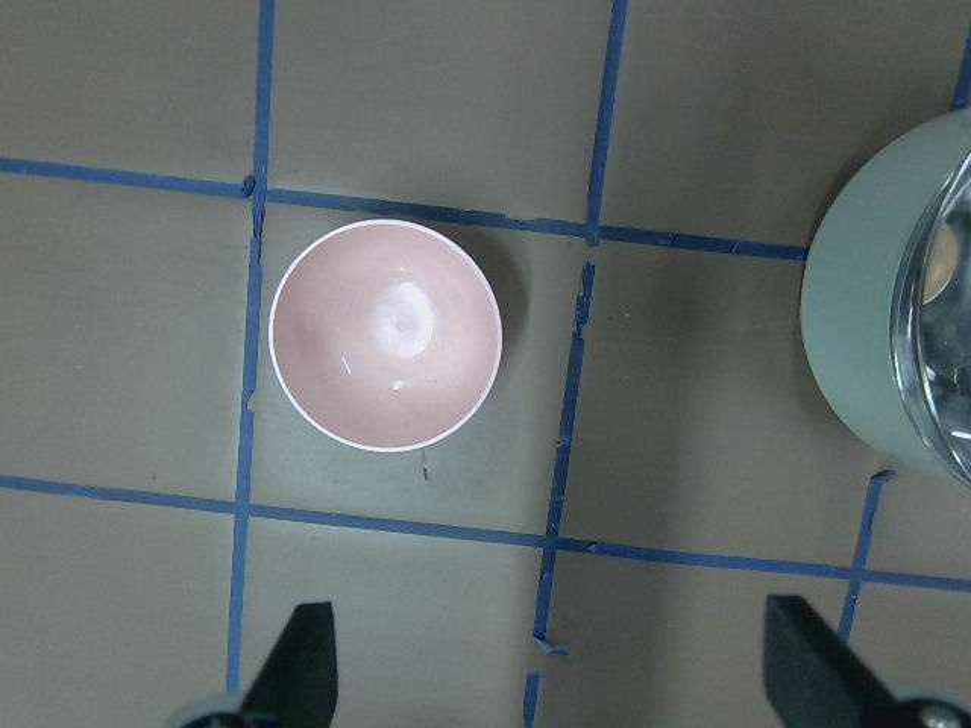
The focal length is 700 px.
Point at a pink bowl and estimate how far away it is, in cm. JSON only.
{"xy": [386, 326], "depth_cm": 50.3}
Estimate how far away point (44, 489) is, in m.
0.537
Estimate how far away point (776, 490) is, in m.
0.529
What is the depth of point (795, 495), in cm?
53.0
